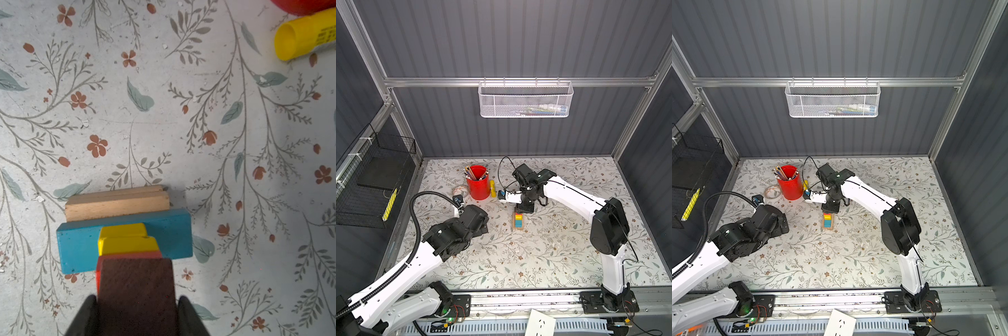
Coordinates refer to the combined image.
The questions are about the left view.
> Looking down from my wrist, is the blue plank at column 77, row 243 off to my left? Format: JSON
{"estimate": true}
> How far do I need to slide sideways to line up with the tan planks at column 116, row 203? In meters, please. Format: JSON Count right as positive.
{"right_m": -0.014}
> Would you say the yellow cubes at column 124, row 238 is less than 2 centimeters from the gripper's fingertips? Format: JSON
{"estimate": false}
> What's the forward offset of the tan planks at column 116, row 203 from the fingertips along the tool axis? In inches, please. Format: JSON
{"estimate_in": 3.1}
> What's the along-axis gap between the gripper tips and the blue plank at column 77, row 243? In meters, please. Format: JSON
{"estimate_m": 0.055}
